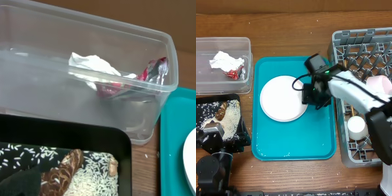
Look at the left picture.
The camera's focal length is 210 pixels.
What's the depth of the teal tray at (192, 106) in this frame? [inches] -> 14.8 inches.
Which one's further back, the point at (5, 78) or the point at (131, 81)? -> The point at (5, 78).
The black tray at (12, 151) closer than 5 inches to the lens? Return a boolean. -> False
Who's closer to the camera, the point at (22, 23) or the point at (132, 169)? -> The point at (132, 169).
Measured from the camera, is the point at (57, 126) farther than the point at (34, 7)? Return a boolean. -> False
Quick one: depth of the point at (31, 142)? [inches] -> 11.1 inches.
